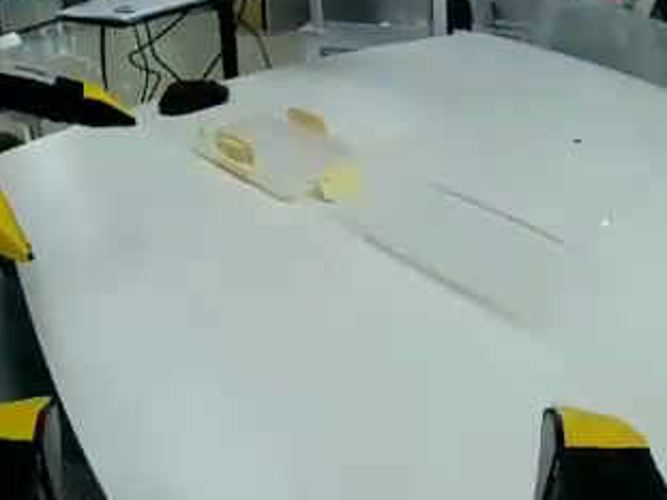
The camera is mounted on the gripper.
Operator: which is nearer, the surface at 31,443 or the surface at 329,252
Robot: the surface at 31,443
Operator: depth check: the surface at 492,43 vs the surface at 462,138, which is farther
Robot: the surface at 492,43
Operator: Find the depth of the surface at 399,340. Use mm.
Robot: 265 mm
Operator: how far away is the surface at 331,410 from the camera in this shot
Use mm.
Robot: 227 mm
